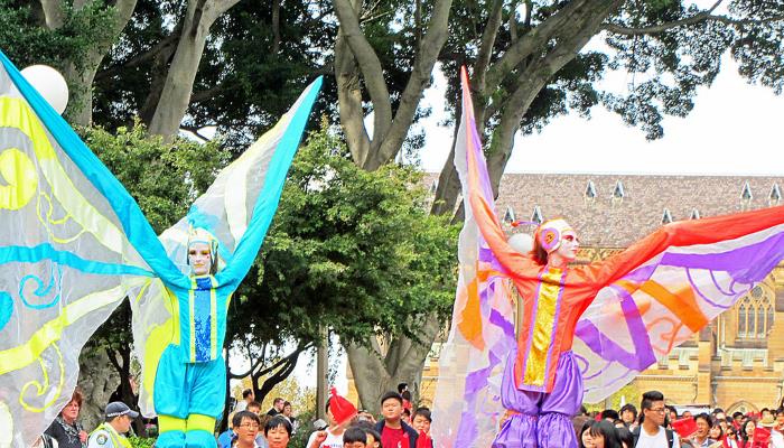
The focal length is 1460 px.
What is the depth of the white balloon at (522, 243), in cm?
1155.5
